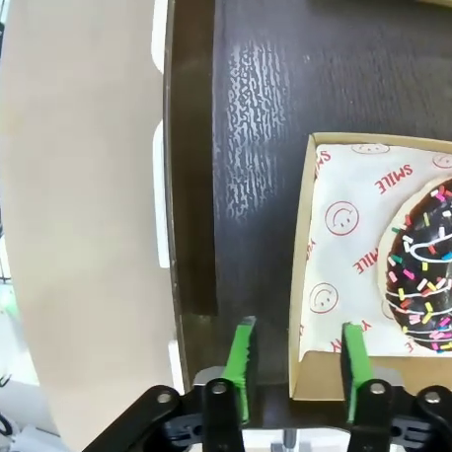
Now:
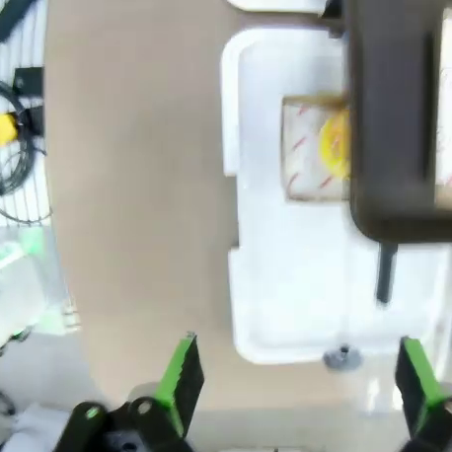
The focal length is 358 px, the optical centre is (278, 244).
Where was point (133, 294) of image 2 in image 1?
[88, 369]
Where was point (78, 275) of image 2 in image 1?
[38, 346]
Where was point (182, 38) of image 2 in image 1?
[117, 117]
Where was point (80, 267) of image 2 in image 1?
[39, 339]
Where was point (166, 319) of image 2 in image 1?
[120, 394]
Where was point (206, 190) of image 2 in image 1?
[148, 280]
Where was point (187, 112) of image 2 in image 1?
[124, 198]
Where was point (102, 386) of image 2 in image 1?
[68, 442]
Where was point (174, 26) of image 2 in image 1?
[109, 102]
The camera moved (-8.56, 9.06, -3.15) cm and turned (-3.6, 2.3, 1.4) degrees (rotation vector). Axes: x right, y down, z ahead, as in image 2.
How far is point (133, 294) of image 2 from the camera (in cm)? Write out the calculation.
Match in image 1: (88, 369)
Lens distortion: too large to triangulate
Depth by eye ~ 48.6 cm
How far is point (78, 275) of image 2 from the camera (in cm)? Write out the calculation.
Match in image 1: (38, 346)
Lens distortion: too large to triangulate
Depth by eye ~ 47.0 cm
